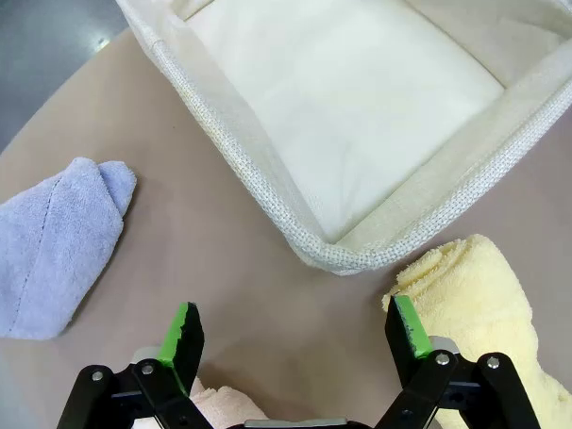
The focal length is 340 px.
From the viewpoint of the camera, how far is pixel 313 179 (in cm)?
24.5

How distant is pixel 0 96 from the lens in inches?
59.19

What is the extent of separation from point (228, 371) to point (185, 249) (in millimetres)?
102

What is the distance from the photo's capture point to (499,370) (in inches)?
3.35

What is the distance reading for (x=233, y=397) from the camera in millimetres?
231

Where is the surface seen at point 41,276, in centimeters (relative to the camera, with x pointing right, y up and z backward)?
(-18.5, -4.7, -20.9)

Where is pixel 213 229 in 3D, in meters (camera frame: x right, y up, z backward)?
(-0.055, -0.012, -0.257)

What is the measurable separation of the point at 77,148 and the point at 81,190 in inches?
3.66

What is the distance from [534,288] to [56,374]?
17.63 inches

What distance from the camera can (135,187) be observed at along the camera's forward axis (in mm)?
271

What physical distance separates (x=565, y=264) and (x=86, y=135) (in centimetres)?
44.9

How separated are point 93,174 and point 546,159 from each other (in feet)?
1.201

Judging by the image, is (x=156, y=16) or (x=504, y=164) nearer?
(x=504, y=164)

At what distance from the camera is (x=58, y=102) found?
0.980 ft

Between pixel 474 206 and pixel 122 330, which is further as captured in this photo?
pixel 122 330

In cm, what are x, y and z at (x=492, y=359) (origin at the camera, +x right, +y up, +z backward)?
(6.7, -4.7, -9.0)

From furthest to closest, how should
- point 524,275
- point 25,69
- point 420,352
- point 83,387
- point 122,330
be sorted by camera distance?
point 25,69
point 122,330
point 524,275
point 420,352
point 83,387

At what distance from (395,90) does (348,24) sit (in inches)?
2.88

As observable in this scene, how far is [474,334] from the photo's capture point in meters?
0.158

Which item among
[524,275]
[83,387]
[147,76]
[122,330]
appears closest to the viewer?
[83,387]

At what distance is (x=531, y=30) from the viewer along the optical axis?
162 mm

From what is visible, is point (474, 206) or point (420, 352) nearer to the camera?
point (420, 352)

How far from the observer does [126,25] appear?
4.497 ft
